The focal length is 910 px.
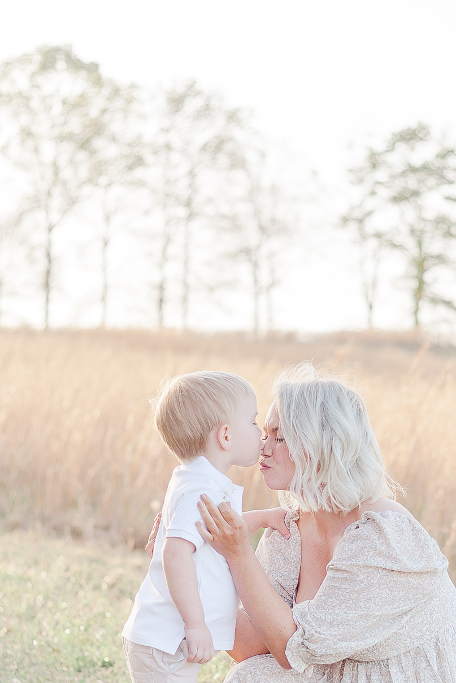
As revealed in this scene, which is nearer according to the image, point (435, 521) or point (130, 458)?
point (435, 521)

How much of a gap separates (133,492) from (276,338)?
12.3 meters

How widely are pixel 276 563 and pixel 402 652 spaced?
42cm

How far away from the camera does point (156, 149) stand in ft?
67.7

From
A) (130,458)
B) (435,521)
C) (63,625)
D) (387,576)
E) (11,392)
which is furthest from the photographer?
(11,392)

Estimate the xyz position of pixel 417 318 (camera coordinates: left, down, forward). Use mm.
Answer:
(-4652, -577, 22167)

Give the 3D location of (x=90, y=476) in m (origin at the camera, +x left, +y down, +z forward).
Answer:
(1.00, 0.99, 6.72)

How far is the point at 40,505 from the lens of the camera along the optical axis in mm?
6802

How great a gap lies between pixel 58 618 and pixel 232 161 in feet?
58.1

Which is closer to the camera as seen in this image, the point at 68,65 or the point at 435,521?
the point at 435,521

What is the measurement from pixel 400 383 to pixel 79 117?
44.6ft

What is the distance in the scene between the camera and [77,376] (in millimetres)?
8243

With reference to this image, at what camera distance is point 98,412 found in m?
7.17

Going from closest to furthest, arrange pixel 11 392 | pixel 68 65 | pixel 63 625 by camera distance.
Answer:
pixel 63 625 < pixel 11 392 < pixel 68 65

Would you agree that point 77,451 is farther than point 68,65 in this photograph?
No

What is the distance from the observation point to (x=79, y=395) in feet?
25.0

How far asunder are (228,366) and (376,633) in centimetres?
798

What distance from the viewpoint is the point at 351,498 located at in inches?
79.7

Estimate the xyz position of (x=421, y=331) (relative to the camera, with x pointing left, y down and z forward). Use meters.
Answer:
(-4.41, -0.23, 20.51)

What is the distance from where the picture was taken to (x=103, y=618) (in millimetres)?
4492

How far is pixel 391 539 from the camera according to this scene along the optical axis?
195cm

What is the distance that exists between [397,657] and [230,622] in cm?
39

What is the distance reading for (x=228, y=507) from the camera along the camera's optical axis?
6.46 ft
